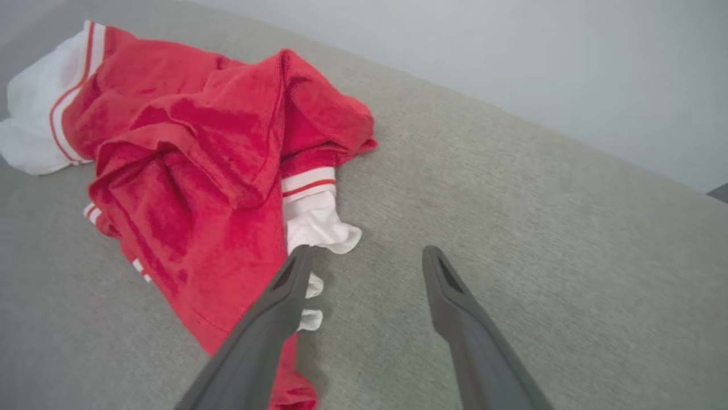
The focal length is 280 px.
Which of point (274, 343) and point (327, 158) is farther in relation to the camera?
point (327, 158)

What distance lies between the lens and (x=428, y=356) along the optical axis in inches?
6.47

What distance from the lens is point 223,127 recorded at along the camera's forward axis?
0.542 feet

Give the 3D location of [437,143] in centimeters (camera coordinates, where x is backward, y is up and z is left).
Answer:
(-23.9, 5.3, -6.3)

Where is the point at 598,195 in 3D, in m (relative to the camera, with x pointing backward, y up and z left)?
(-0.216, 0.009, -0.183)

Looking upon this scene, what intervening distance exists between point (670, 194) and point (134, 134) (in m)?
0.385

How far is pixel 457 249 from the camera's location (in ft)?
0.629

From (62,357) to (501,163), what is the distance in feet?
1.130

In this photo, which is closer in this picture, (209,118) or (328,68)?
(209,118)

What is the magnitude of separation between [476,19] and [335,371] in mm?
396

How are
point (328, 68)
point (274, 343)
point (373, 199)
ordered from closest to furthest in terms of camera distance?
point (274, 343) → point (373, 199) → point (328, 68)

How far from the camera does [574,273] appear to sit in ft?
0.605

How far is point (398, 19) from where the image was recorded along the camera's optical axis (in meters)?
0.391

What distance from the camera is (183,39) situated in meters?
0.324

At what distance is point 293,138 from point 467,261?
0.140 meters

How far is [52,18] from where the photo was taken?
1.270 ft

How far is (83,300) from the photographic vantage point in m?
0.190

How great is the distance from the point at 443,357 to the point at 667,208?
0.708 ft

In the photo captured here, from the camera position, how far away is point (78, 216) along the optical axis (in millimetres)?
217

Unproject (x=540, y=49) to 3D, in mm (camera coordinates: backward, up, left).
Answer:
(-325, 184, -208)

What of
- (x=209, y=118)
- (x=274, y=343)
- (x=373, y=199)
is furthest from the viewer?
(x=373, y=199)

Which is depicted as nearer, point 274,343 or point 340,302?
point 274,343

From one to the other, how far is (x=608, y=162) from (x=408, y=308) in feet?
0.700
